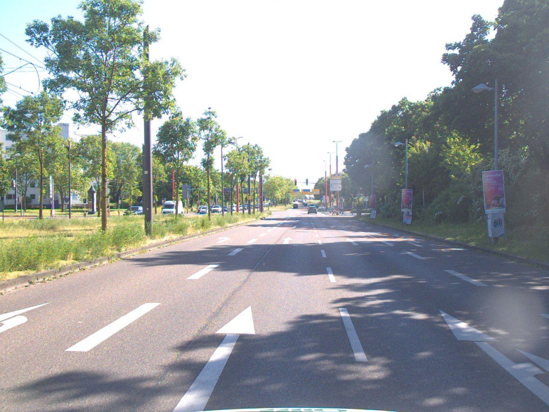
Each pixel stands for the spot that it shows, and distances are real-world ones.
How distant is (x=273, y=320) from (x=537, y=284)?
6.46m

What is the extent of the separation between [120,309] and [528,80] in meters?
19.2

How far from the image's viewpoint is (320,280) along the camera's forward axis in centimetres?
1152

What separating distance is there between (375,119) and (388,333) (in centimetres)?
5234

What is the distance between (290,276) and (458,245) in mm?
12712

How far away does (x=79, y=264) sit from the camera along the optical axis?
13.1 m

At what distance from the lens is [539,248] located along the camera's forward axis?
17.7 metres

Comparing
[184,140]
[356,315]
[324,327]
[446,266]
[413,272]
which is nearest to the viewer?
[324,327]

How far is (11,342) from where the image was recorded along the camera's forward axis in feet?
20.1

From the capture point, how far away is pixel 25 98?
1442 inches

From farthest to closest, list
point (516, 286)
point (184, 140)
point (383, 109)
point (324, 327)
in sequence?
point (383, 109) → point (184, 140) → point (516, 286) → point (324, 327)

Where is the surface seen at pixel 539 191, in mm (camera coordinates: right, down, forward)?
(12337, -666, 25751)

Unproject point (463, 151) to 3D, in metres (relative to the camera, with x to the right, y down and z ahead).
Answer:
(12.15, -3.32, 35.58)

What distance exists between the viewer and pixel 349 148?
79.5 metres

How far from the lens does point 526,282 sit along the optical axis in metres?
11.5

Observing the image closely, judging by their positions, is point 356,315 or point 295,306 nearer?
point 356,315

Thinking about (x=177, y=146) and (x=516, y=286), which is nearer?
(x=516, y=286)

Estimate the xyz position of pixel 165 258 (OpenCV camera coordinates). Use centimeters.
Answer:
(-316, 143, 1604)

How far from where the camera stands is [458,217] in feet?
120

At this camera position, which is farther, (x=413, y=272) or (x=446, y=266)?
(x=446, y=266)

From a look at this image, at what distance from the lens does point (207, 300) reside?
9.07 meters

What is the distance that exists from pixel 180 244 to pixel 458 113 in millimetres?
13748

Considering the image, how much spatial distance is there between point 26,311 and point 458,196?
33.5 meters
